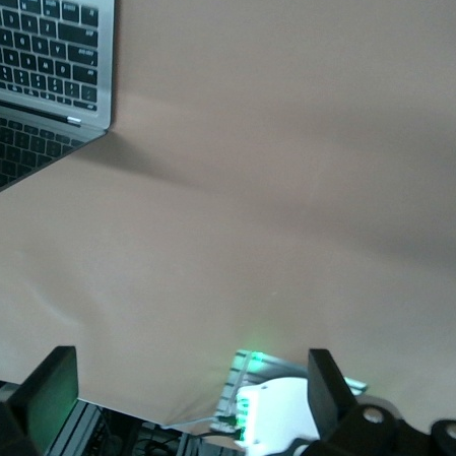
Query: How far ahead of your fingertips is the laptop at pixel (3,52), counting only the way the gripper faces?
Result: 26.6 cm
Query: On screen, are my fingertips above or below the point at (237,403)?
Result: above
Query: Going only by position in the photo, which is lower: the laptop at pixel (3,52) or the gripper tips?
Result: the gripper tips
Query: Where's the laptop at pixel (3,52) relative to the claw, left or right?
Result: left
